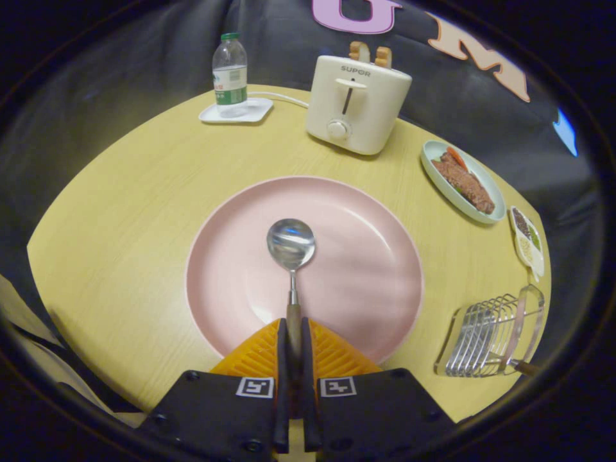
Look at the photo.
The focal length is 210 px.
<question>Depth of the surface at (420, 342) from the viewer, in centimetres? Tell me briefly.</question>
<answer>The surface at (420, 342) has a depth from the camera of 16.7 centimetres.</answer>
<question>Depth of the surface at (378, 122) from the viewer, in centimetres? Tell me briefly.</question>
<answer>The surface at (378, 122) has a depth from the camera of 24.2 centimetres.</answer>
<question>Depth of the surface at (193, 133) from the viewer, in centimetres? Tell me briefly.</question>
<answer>The surface at (193, 133) has a depth from the camera of 30.7 centimetres.</answer>
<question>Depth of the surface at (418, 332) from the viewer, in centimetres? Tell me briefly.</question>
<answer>The surface at (418, 332) has a depth from the camera of 17.4 centimetres.</answer>
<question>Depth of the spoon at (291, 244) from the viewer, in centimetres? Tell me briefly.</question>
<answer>The spoon at (291, 244) has a depth from the camera of 18.8 centimetres.</answer>
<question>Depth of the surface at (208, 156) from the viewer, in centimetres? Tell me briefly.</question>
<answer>The surface at (208, 156) has a depth from the camera of 27.3 centimetres.</answer>
